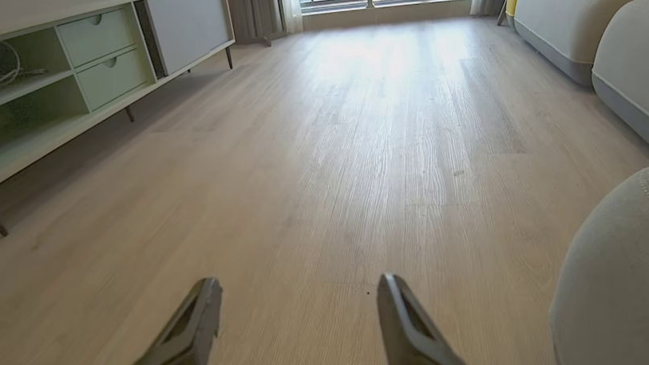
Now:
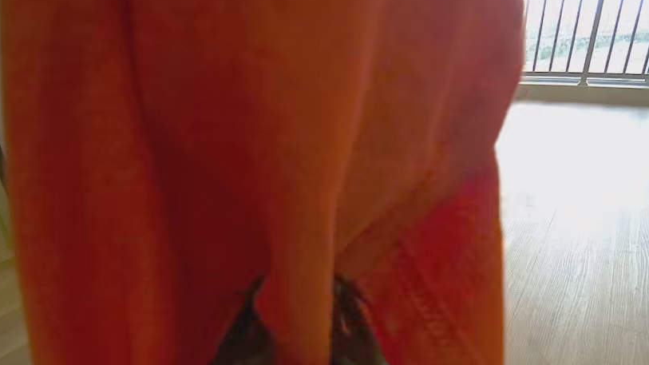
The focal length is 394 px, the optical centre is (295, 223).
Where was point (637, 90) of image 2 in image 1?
[414, 6]
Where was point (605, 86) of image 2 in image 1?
[388, 6]
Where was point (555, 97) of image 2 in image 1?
[350, 23]
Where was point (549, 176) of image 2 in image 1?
[353, 94]
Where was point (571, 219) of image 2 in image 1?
[373, 127]
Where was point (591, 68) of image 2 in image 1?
out of view
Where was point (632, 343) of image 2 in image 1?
[424, 214]
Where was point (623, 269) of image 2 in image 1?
[413, 158]
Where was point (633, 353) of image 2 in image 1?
[425, 221]
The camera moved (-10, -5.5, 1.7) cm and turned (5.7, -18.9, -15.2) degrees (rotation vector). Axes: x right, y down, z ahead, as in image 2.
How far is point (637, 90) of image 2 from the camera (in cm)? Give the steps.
Match in image 1: (414, 6)
Lens distortion: too large to triangulate
Depth by eye ≈ 269.3 cm
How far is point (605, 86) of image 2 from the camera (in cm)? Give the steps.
Match in image 1: (388, 6)
Lens distortion: too large to triangulate
Depth by eye ≈ 281.7 cm
